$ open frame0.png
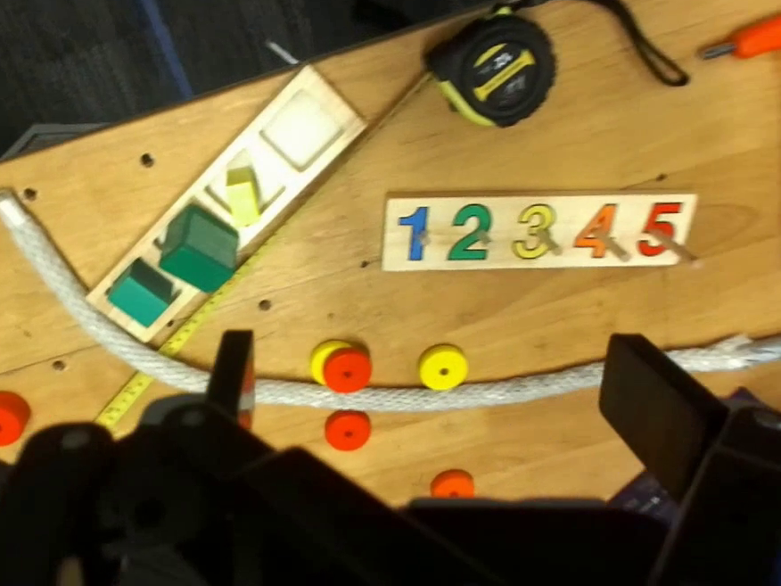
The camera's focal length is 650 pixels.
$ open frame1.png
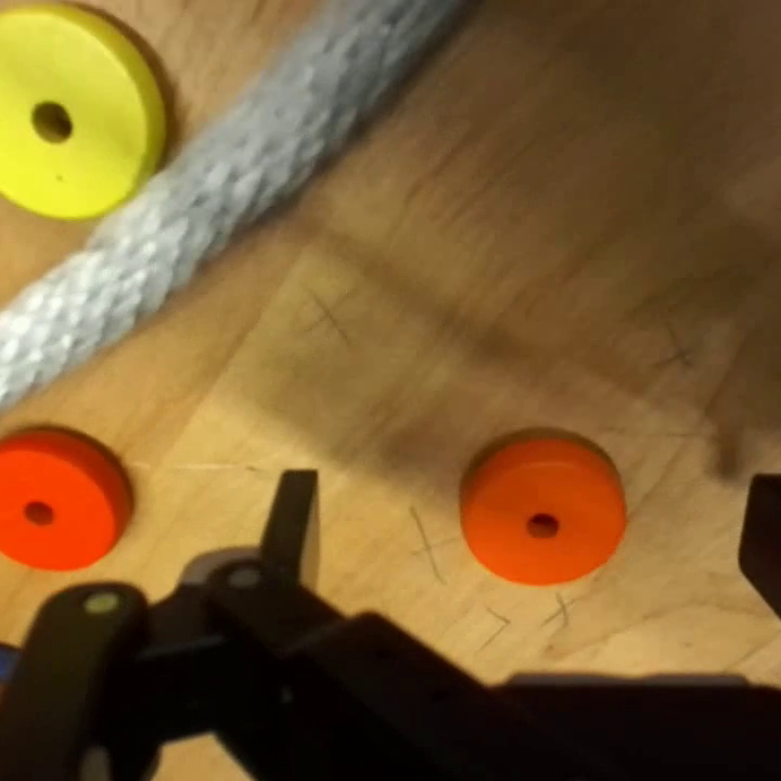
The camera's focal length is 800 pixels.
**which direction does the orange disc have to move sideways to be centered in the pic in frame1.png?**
left

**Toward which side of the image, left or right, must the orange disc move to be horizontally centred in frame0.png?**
right

